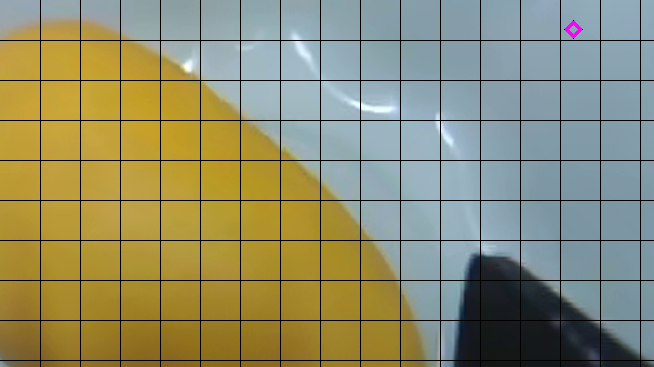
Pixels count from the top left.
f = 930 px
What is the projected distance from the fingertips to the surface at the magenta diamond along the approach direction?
11.6 cm along the approach axis.
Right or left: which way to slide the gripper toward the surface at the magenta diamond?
It's right for the surface at the magenta diamond.
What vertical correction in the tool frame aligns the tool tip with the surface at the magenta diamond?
Approximately 0.3 cm up.
